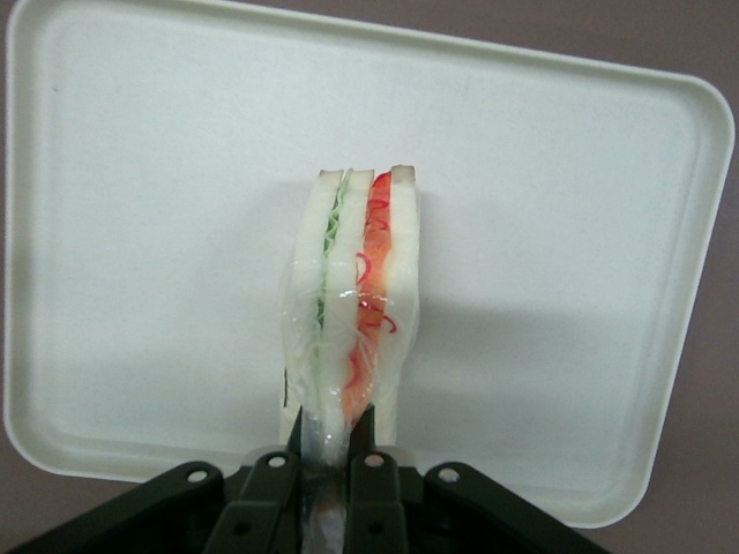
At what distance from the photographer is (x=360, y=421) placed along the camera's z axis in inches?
5.57

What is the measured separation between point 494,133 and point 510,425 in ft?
0.565

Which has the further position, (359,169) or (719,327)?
(719,327)

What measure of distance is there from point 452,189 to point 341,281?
0.110m

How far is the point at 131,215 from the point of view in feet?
0.810

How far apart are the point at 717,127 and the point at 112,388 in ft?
1.234

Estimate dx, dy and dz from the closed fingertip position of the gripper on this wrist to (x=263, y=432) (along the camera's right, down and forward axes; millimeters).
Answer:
(-53, 38, 106)

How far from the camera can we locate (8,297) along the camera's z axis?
249mm

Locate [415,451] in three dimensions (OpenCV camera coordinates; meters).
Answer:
(0.026, 0.103, 0.273)

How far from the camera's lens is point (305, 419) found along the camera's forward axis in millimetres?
148

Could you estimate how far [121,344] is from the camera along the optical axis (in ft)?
0.846

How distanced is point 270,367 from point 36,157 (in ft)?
0.560

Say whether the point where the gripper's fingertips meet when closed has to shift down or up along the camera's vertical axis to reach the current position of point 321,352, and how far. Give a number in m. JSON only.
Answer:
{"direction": "up", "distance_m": 0.028}

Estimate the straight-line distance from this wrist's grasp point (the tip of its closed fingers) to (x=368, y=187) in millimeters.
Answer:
106

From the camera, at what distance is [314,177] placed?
24.6cm

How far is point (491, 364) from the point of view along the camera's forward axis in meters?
0.266

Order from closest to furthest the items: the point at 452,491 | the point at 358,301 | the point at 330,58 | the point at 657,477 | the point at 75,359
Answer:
the point at 452,491, the point at 358,301, the point at 330,58, the point at 75,359, the point at 657,477

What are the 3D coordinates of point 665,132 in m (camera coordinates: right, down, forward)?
(0.164, -0.084, 0.249)

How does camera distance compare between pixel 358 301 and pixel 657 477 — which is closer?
pixel 358 301

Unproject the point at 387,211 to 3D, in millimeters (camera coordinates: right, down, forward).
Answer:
(6, -31, 195)

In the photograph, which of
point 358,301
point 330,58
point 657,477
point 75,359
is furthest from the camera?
point 657,477

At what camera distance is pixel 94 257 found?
0.250m

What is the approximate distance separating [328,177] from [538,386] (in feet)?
0.572

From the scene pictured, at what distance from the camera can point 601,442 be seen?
27.6cm

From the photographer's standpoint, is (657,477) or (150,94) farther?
(657,477)

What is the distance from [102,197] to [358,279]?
167mm

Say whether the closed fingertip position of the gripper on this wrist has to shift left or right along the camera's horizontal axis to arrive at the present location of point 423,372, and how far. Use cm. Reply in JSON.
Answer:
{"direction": "right", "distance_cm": 4.2}
